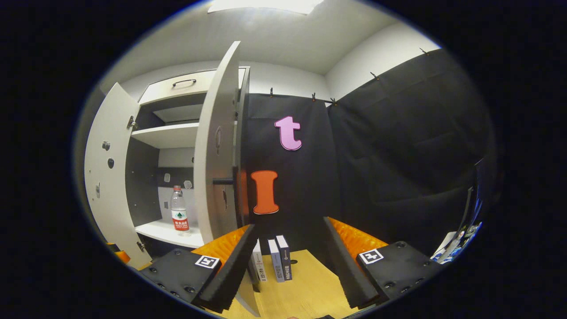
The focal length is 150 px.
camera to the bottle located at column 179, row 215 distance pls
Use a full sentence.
The distance from the camera to the bottle located at column 179, row 215 comes out to 376 millimetres.
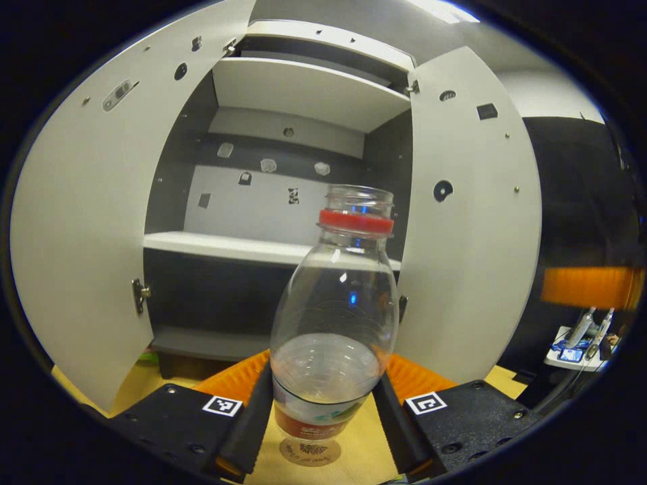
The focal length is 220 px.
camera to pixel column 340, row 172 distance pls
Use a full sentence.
The distance from the camera to pixel column 340, row 172 comes out to 628 millimetres.
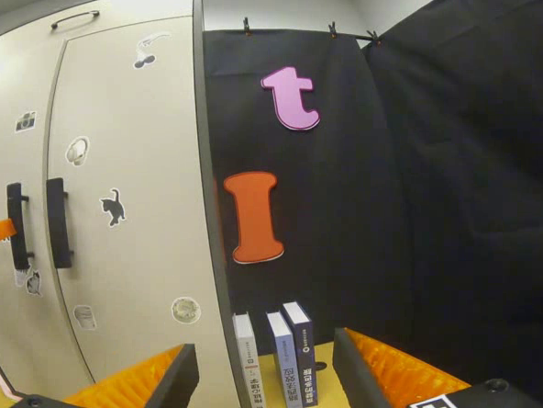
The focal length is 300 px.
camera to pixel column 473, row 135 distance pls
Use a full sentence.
The distance from the camera to pixel column 473, row 135 comes out to 716 millimetres.
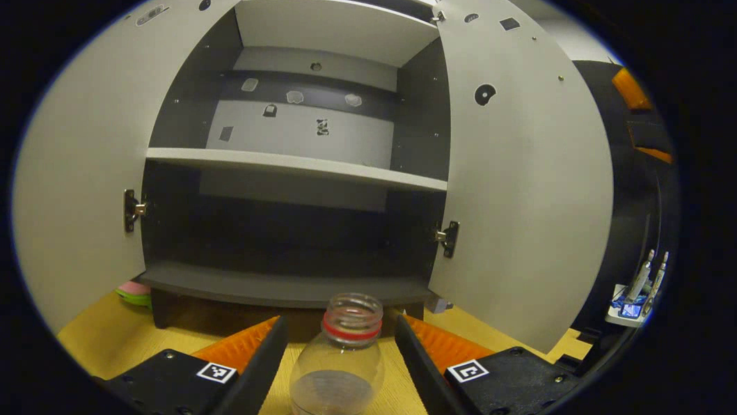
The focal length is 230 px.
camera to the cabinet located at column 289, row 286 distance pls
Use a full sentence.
The distance from the camera to the cabinet located at column 289, row 286 comes out to 295 millimetres.
